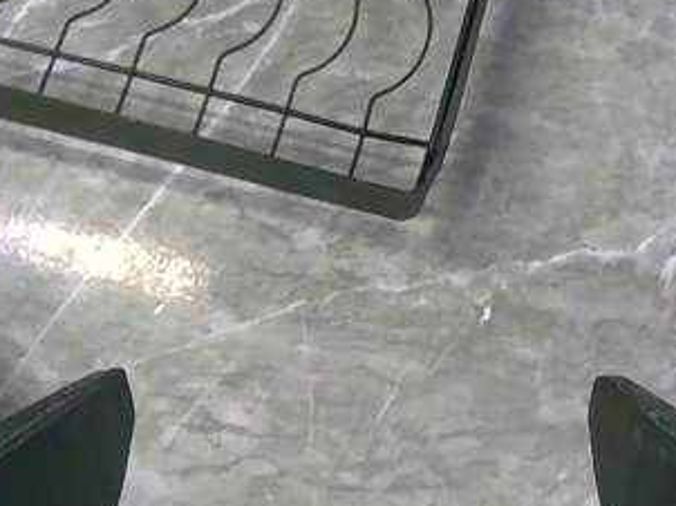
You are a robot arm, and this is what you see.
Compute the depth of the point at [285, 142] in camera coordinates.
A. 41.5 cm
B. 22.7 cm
A

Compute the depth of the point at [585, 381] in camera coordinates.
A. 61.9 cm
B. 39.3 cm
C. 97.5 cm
B

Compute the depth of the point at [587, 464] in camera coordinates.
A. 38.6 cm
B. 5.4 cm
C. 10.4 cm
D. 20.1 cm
A

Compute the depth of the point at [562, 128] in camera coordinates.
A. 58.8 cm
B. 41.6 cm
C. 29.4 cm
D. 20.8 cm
B

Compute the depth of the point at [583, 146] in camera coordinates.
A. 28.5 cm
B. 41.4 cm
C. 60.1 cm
B

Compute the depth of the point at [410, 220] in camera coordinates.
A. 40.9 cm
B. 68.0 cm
A

